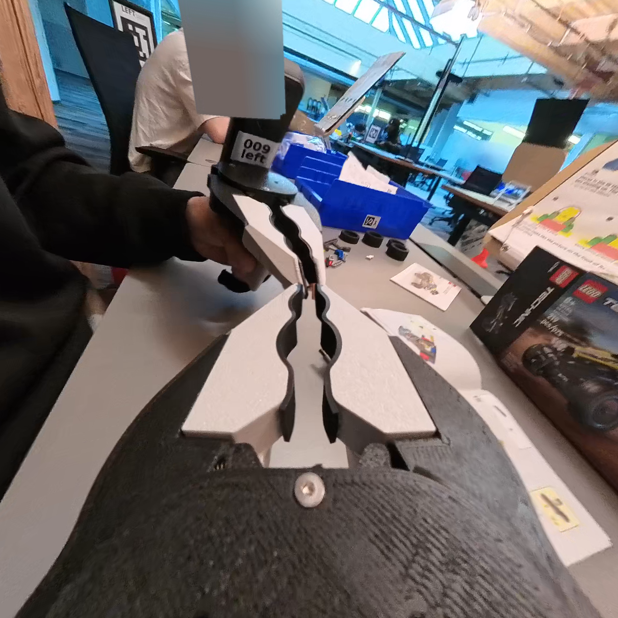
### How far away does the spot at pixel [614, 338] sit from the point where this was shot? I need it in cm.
24.3 cm

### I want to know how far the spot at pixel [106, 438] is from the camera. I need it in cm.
15.9 cm

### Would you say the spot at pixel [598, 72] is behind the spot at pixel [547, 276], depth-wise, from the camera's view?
Yes

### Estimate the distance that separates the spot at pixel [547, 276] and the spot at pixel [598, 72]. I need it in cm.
731.5 cm

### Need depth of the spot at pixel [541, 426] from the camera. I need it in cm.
27.4 cm

